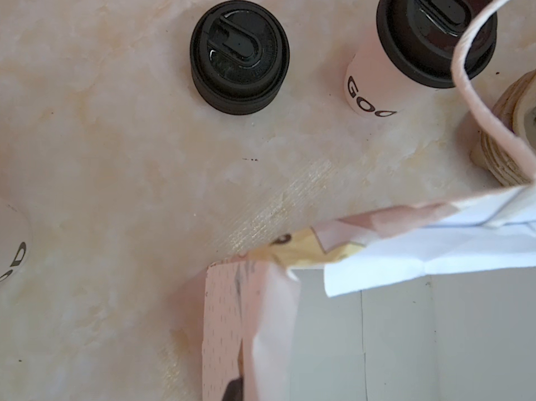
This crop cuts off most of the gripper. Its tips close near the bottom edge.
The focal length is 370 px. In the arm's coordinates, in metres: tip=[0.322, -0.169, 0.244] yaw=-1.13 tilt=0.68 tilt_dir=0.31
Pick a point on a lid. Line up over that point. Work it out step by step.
Lid: pixel (239, 45)
Spot straight below the gripper: (219, 307)
Offset right in the image: about 0.015 m
Offset up in the image: about 0.204 m
Image right, in the arm's axes = (cos(yaw), sin(yaw)) = (cos(-1.13), sin(-1.13)) = (0.427, -0.904)
Image up, in the arm's axes = (-sin(yaw), cos(yaw)) = (0.904, 0.427)
Move = offset right * image right + offset up * image up = 0.015 * (0.427, -0.904) + 0.204 * (0.904, 0.427) = (0.191, 0.074) m
Goal = tip + move = (0.322, -0.169) + (0.191, 0.074) = (0.513, -0.095) m
Length of the move = sqrt(0.191^2 + 0.074^2) = 0.205 m
Lined up before moving (within 0.02 m)? 0.205 >= 0.02, so no
